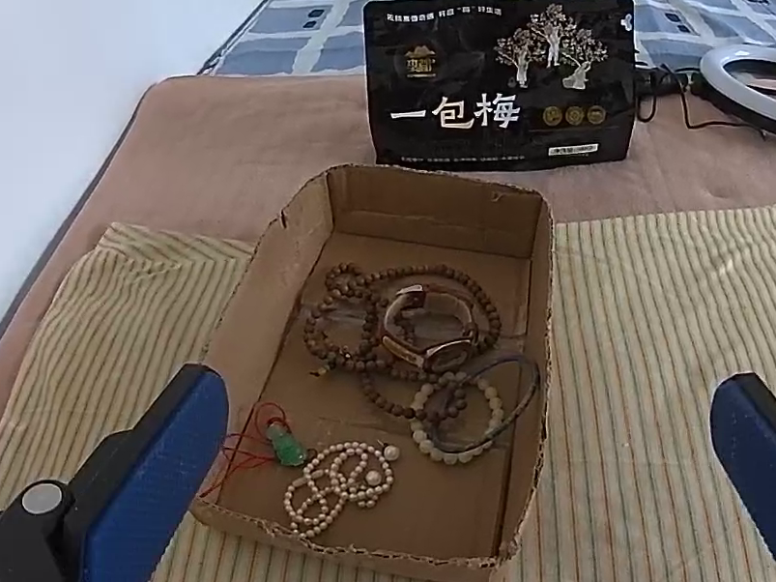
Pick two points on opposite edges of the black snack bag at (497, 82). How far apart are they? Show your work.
Real size ≈ 23.4 cm
Edges: (367, 82), (634, 82)
Size in pixels = 634 - 367 = 267 px
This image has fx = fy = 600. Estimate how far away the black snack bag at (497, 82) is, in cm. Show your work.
Depth = focal length × real size / size in pixels = 600 × 23.4 / 267 = 52.6 cm
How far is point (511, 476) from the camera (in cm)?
29.7
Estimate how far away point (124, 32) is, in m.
0.57
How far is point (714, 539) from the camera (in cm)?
26.7
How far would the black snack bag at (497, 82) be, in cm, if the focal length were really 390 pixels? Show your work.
Depth = focal length × real size / size in pixels = 390 × 23.4 / 267 = 34.2 cm
